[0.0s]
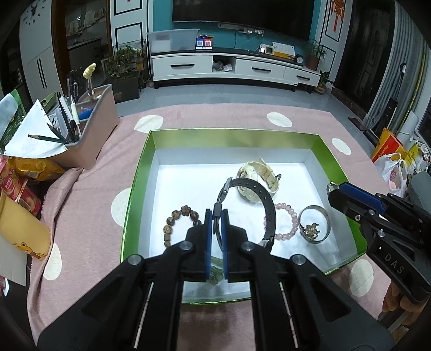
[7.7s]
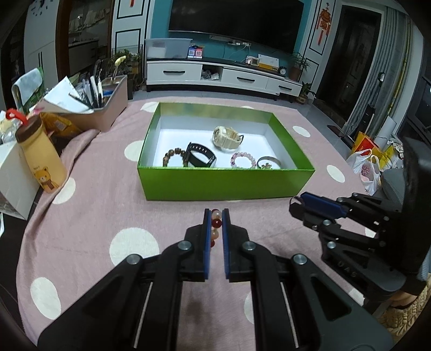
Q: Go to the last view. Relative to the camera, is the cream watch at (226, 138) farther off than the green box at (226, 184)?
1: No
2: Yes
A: 2
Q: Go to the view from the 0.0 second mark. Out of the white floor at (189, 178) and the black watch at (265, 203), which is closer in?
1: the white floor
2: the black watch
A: 2
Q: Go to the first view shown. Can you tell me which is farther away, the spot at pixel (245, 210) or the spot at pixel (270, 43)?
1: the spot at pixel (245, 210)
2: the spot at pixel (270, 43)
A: 2
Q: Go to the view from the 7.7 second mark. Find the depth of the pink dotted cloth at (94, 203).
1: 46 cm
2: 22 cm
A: 2
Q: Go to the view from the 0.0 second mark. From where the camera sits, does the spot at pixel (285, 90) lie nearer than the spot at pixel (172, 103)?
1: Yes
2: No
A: 2
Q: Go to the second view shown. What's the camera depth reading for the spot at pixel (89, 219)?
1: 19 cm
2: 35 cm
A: 1
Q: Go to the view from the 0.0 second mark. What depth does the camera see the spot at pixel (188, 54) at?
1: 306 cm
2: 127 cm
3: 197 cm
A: 2
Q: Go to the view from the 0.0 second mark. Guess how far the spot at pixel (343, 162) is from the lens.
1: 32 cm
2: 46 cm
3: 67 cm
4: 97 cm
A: 1
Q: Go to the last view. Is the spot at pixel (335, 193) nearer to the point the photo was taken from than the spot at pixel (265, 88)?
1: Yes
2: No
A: 1
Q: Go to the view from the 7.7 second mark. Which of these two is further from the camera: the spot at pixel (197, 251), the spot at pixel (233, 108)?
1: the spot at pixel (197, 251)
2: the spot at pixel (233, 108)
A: 2
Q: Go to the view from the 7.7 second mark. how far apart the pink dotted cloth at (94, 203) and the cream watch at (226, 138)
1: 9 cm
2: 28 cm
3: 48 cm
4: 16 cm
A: 2
